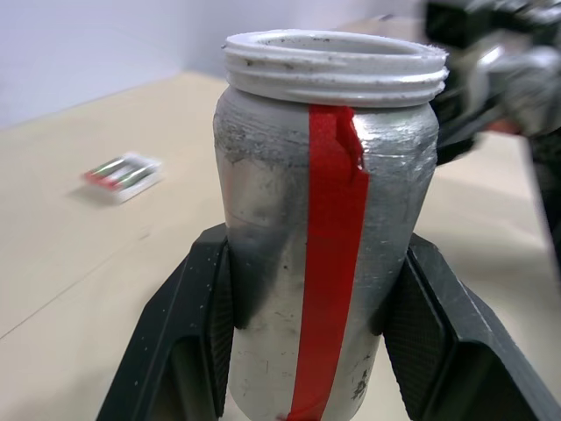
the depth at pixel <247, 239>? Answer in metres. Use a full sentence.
The depth of pixel <247, 239> is 0.069 m.
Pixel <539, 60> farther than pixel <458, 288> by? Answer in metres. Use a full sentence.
The range offset of pixel <539, 60> beyond pixel <458, 288> is 0.163 m.
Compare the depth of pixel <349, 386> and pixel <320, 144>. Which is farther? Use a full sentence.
From the camera's viewpoint, the farther of pixel <349, 386> and pixel <320, 144> is pixel <349, 386>.
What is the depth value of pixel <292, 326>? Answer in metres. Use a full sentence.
The depth of pixel <292, 326> is 0.072 m.
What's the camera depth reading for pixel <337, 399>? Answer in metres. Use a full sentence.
Seen from the camera, pixel <337, 399> lies at a depth of 0.086 m.
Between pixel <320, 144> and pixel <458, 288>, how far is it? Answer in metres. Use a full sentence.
The direct distance between pixel <458, 288> and pixel <320, 144> works out to 0.037 m.
